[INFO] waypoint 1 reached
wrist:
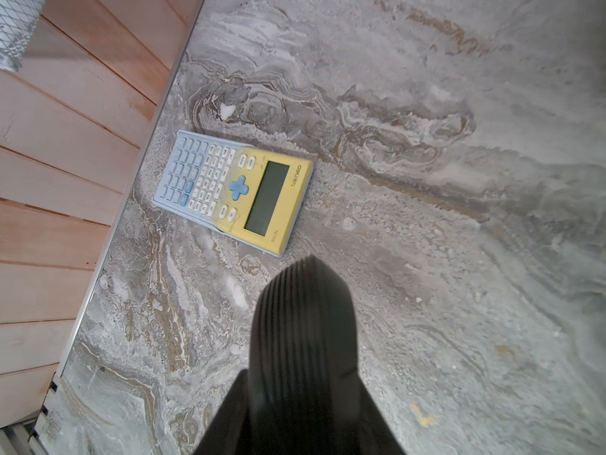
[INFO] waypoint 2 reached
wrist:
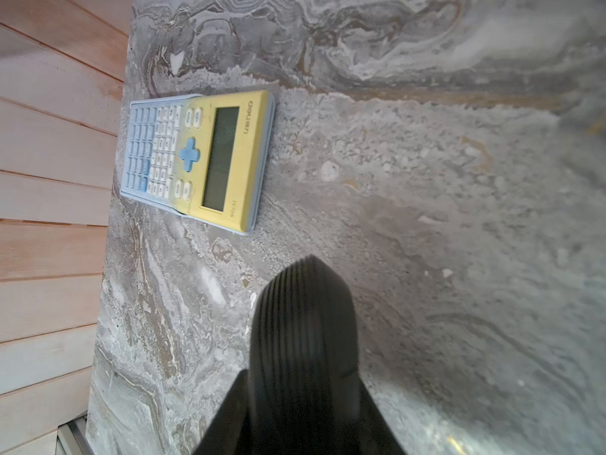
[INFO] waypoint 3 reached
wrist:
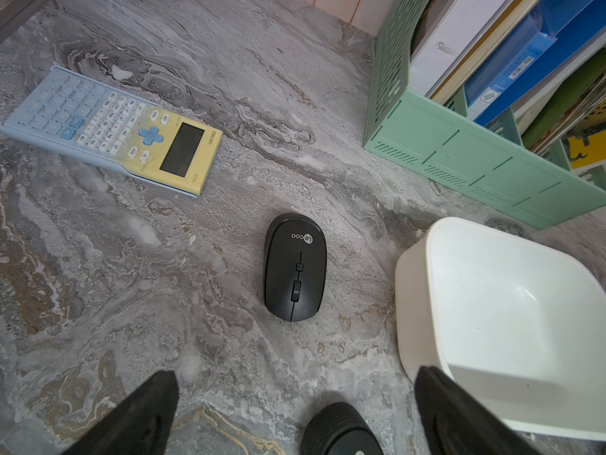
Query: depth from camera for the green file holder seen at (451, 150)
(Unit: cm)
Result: 32.2
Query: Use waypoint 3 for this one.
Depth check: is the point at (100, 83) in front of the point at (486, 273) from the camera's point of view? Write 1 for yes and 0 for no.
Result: 1
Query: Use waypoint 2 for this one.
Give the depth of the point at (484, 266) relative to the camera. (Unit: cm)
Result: 9.8
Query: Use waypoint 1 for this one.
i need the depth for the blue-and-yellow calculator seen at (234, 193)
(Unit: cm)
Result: 22.3
